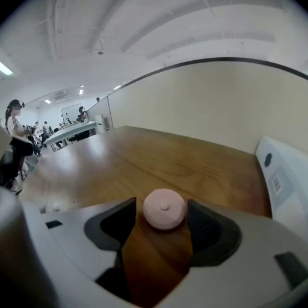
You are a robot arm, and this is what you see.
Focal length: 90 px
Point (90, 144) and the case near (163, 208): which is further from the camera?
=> point (90, 144)
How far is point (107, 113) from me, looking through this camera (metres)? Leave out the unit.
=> 0.818
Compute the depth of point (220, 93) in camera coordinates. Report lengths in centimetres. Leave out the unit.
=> 18.8
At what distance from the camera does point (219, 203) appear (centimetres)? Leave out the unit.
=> 10.1
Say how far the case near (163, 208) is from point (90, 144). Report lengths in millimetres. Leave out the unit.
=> 431
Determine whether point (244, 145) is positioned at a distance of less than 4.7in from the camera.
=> No.
